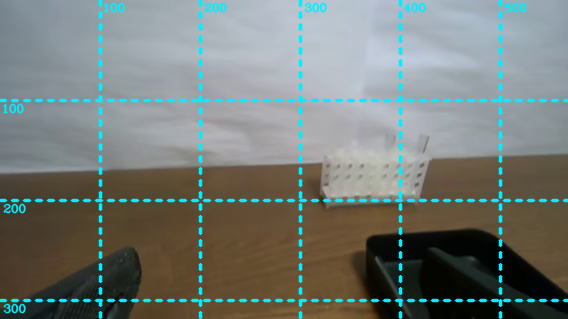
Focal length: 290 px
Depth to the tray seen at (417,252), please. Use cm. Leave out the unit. 38.9
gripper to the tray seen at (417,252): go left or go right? right
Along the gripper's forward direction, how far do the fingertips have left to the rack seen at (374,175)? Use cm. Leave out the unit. 37.9
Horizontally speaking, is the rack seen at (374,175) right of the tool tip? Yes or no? yes
